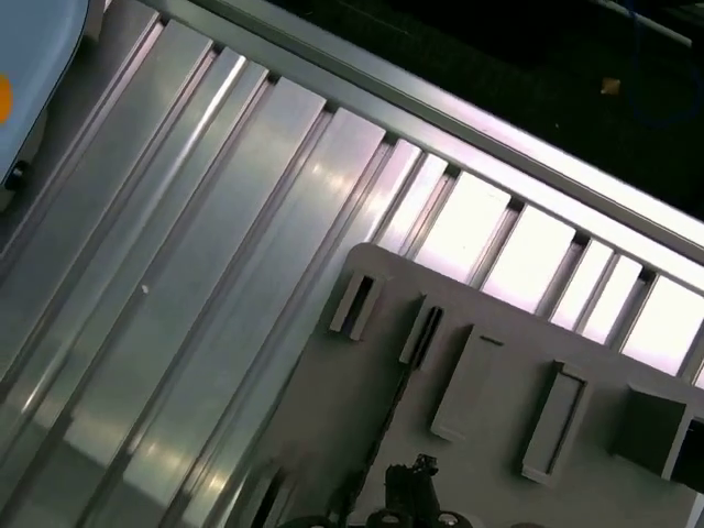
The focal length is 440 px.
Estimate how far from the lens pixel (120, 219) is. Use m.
0.230 m
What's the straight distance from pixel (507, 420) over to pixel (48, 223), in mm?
260 mm
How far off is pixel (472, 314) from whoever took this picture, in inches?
8.9 in
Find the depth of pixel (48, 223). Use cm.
22.7 cm
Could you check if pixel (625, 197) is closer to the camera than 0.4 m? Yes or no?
yes
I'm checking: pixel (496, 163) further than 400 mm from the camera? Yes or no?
no
